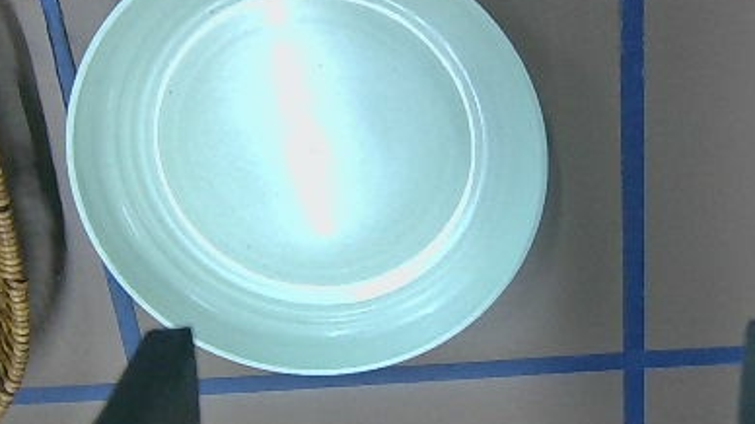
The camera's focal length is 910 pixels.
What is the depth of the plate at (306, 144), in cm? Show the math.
Real size ≈ 19.5 cm
Edges: (69, 151), (545, 151)
Size in pixels = 545 − 69 = 476 px
Depth = focal length × real size / size in pixels = 910 × 19.5 / 476 = 37.3 cm
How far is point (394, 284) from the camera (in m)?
0.408
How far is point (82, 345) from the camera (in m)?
0.439
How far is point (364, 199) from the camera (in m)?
0.397
